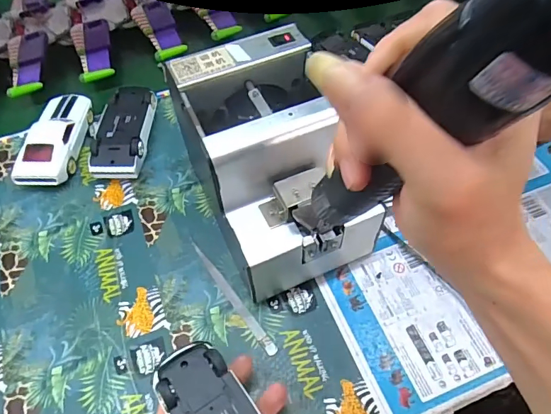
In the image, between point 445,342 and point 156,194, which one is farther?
point 156,194

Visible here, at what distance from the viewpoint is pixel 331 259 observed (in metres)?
0.41

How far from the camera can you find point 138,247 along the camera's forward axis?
42.8cm

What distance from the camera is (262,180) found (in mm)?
352

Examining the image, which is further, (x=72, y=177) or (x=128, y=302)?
(x=72, y=177)

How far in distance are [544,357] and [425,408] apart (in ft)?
0.52

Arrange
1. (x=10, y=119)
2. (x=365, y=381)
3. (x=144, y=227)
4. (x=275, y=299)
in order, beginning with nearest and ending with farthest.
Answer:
(x=365, y=381), (x=275, y=299), (x=144, y=227), (x=10, y=119)

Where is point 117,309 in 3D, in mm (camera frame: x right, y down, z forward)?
(-146, 94, 394)

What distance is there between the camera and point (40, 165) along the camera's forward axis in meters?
0.45

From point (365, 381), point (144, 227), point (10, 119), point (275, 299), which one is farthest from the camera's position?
point (10, 119)

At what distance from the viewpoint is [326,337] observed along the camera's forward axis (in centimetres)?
37.5

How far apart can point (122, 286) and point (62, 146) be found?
176 mm

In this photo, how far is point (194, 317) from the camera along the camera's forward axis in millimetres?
388

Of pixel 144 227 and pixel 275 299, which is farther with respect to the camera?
pixel 144 227

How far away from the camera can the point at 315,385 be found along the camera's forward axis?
0.35m

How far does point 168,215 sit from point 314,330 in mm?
192

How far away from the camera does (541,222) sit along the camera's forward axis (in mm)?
427

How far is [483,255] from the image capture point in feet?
0.60

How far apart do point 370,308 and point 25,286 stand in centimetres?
32.8

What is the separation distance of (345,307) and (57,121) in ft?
1.22

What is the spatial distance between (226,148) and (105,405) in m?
0.23

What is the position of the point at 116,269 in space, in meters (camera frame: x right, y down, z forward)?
(-0.155, 0.061, 0.415)

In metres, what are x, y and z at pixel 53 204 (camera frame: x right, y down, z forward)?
(-0.240, -0.003, 0.460)
